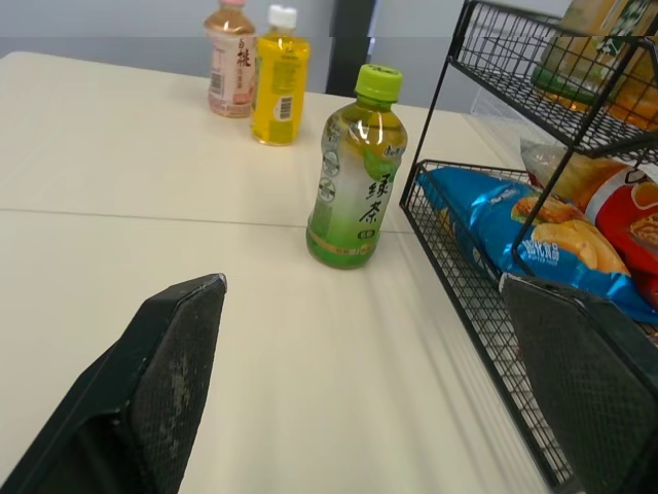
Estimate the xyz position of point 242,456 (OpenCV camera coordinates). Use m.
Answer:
(-0.046, 0.109, 0.209)

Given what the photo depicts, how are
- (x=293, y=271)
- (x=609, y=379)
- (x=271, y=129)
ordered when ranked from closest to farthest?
(x=609, y=379)
(x=293, y=271)
(x=271, y=129)

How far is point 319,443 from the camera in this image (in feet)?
0.730

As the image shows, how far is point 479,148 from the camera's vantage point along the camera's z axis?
625 millimetres

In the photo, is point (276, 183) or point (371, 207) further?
point (276, 183)

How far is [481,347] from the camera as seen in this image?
0.298 m

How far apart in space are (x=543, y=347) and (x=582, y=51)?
27.4 cm

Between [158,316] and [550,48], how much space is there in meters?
0.326

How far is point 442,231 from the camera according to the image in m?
0.380

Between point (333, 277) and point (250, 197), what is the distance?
12.9 centimetres

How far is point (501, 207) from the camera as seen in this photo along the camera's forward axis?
1.014ft

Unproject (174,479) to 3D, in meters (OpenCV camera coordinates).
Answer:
(-0.027, 0.040, 0.068)

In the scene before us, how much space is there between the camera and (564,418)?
76mm

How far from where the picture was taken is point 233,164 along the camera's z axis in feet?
1.457

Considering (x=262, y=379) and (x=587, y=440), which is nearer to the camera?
(x=587, y=440)

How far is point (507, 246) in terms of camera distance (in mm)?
274

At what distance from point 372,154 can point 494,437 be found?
195 millimetres

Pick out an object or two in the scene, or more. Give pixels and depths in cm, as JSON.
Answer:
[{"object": "green tea bottle", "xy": [355, 175], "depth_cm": 28.6}]
